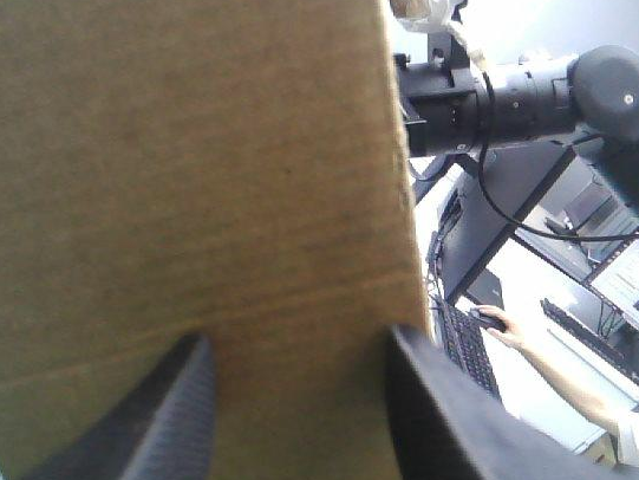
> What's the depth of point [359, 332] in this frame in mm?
118
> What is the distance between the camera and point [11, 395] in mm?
119
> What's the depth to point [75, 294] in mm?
113
